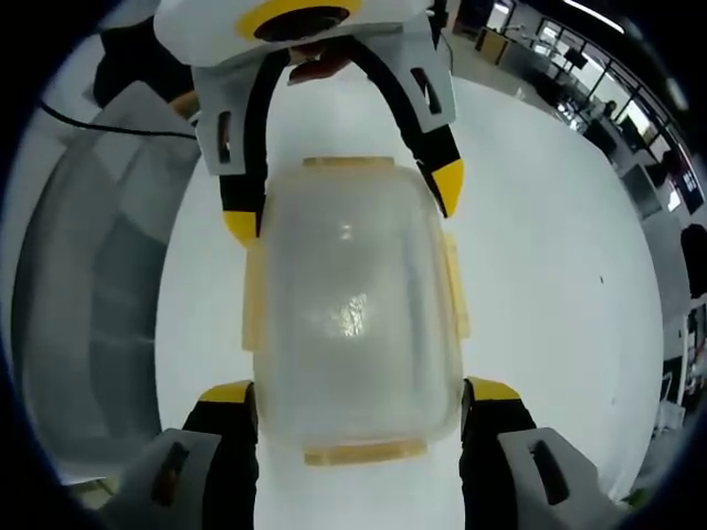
Q1. The spot at pixel 430,102 is how far from the camera?
A. 9 centimetres
B. 69 centimetres
C. 35 centimetres
D. 18 centimetres
A1. A

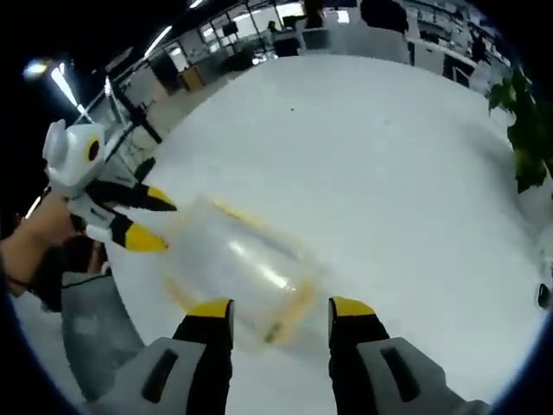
Q2. The spot at pixel 295,252 is how far from the camera?
A. 22 centimetres
B. 40 centimetres
C. 72 centimetres
D. 12 centimetres
A2. A

